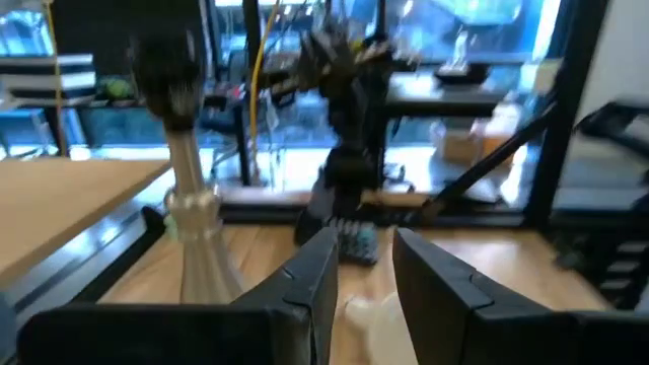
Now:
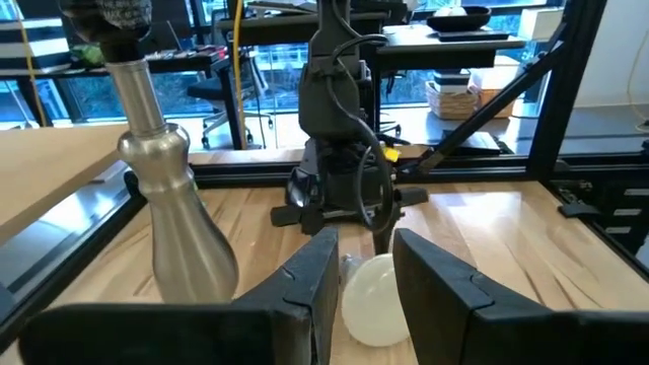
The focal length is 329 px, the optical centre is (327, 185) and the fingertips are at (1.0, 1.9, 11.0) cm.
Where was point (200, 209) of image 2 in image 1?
[224, 253]
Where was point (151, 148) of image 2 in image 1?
[191, 204]
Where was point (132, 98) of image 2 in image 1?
[181, 160]
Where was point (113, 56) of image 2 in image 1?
[170, 127]
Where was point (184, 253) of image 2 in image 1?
[207, 291]
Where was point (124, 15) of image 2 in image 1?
[186, 105]
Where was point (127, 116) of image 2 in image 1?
[174, 174]
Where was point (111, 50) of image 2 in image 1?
[169, 122]
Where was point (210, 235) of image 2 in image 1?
[230, 275]
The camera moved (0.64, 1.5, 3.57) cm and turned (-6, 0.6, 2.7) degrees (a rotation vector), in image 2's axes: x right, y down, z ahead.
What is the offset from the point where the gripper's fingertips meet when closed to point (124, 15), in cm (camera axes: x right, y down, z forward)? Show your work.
In image 1: (186, 105)
Lens distortion: small
Without the rotation = (186, 105) rotated by (6, -0.6, -2.7) degrees = (173, 74)
Disparity in y = 74 - 15 = 59 px
Pixels from centre = 74 - 185 = -111 px
Depth = (focal length · move down - pixels from centre · move ahead) / disparity = (329 · 1.5 - (-111) · 3.57) / 59 = (493.5 - (-396.27)) / 59 = 889.77 / 59 = 15.1 cm
Right of the camera ≈ -9.5 cm
Down from the camera ≈ -7.9 cm
Offset = (right, down, depth) - fingertips = (-9.5, -7.9, 15.1) - (1.0, 1.9, 11.0) = (-10.5, -9.8, 4.1) cm
Would the fingertips close on that exact spot? no
